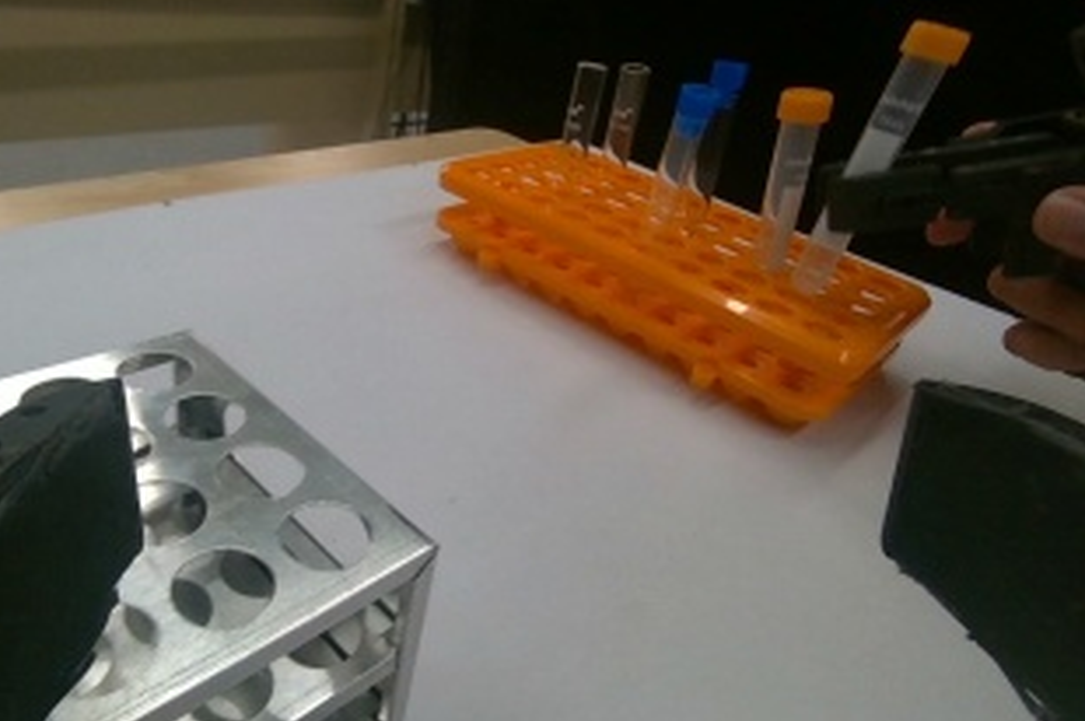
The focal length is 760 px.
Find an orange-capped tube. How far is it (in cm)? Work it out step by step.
Position in the image: (803, 110)
Edge pixels: (759, 260), (810, 89)
Size in pixels = sqrt((810 - 759)^2 + (260 - 89)^2) = 178 px
Real size ≈ 7.9 cm
Distance = focal length * real size / size in pixels = 760 * 7.9 / 178 = 33.7 cm
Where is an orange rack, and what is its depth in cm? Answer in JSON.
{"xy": [782, 348], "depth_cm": 32.4}
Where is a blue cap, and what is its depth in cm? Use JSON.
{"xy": [701, 99], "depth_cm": 32.1}
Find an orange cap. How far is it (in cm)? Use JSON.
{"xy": [932, 43], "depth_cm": 28.4}
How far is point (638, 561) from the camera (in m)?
0.27
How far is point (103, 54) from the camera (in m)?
1.47
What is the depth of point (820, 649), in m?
0.24
